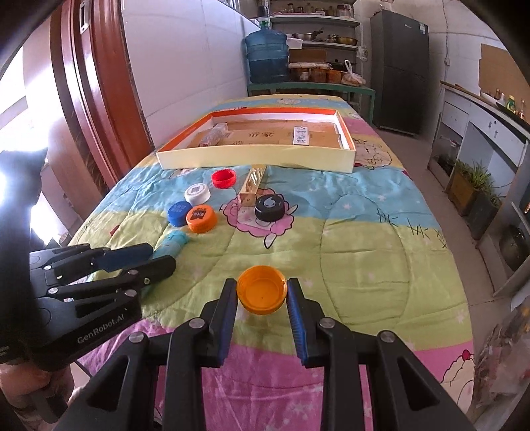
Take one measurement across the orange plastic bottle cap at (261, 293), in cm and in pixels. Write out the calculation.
Physical span ≈ 3.1 cm
Endpoints: (261, 265), (261, 315)
Span in the image = 315 - 265 = 50 px
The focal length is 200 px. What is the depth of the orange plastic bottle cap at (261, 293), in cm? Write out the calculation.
Depth = focal length × physical span / span in the image = 200 × 3.1 / 50 = 12.4 cm
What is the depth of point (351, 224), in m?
0.184
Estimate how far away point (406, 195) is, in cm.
20.7
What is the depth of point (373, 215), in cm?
18.9
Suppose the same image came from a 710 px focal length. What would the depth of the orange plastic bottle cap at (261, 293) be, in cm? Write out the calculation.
Depth = focal length × physical span / span in the image = 710 × 3.1 / 50 = 44.0 cm
